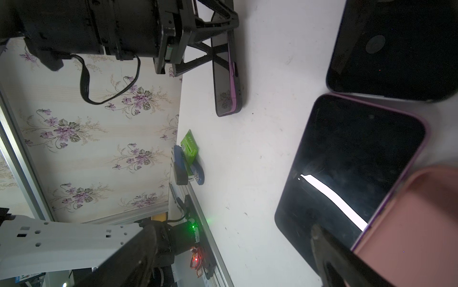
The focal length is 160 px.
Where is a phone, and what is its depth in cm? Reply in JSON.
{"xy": [363, 140], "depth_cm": 11.8}
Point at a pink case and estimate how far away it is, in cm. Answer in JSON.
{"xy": [408, 247], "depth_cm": 10.4}
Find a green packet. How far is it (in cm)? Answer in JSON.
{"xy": [189, 147], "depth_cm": 41.0}
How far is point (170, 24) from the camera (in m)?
0.163
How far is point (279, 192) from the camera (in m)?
0.193
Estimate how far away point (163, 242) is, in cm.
37.7
